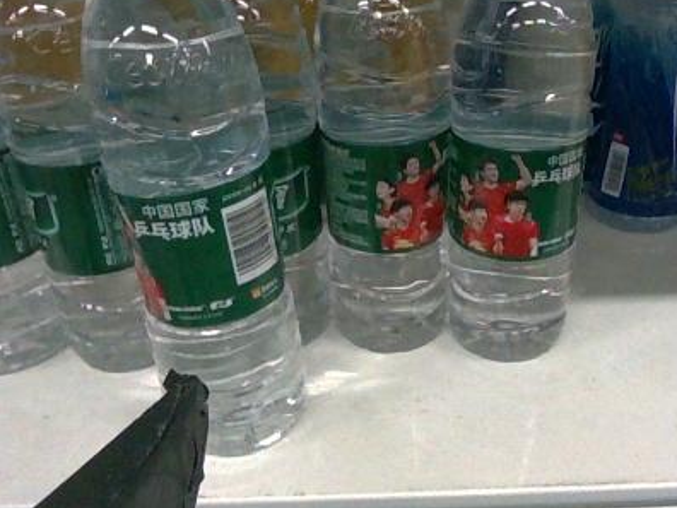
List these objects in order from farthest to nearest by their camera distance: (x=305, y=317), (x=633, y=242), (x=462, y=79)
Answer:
(x=633, y=242) > (x=305, y=317) > (x=462, y=79)

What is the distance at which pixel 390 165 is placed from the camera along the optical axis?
0.966ft

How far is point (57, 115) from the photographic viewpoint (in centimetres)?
28.5

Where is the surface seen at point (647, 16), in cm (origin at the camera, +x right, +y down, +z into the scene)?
(18.0, -14.0, 37.8)

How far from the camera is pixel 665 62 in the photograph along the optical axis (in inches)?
15.09

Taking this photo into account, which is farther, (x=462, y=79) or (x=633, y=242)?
(x=633, y=242)

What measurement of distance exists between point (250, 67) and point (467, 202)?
116 mm

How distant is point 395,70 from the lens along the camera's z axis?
0.916ft

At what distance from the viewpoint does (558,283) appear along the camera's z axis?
317 millimetres

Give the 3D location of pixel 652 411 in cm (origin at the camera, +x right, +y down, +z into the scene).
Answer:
(14.4, 7.3, 30.0)

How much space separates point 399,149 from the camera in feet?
0.96

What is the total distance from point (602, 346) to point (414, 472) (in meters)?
0.13

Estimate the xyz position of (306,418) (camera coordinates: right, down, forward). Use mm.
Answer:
(-14, 76, 318)

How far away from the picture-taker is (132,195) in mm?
236

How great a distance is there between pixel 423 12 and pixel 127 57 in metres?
0.12

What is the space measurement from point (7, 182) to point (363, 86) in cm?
16.6

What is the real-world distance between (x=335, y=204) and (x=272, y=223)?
61 mm

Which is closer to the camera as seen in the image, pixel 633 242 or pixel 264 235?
pixel 264 235

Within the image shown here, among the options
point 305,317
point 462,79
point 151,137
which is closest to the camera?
point 151,137

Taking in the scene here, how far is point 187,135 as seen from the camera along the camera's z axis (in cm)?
22.7

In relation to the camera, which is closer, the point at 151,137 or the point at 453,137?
the point at 151,137

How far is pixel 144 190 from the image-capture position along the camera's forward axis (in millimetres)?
233

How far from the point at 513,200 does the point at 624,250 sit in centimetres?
17.5
